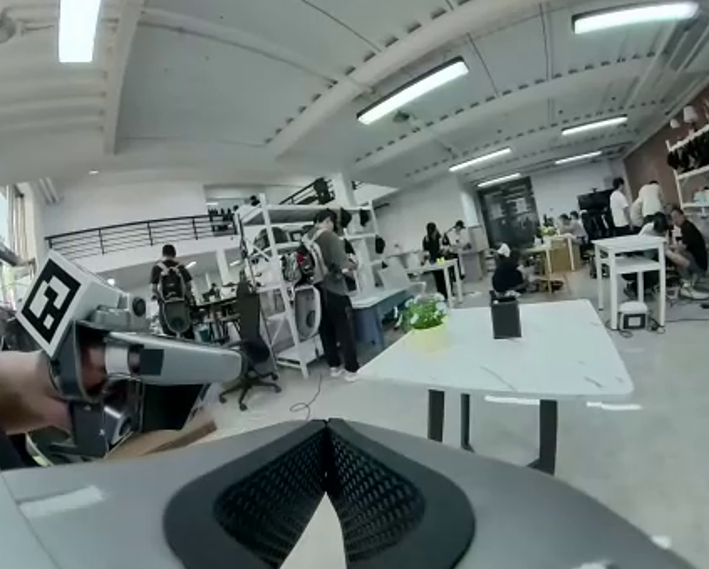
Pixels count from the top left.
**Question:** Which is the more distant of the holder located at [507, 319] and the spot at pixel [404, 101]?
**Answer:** spot at pixel [404, 101]

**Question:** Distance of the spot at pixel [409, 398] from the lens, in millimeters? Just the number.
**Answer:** 1795

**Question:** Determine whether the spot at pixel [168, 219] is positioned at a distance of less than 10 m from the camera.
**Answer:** Yes.

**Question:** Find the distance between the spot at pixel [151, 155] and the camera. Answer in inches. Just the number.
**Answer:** 82

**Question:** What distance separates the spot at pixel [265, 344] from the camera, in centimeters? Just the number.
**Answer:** 238

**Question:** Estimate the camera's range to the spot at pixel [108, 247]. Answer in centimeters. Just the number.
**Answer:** 550

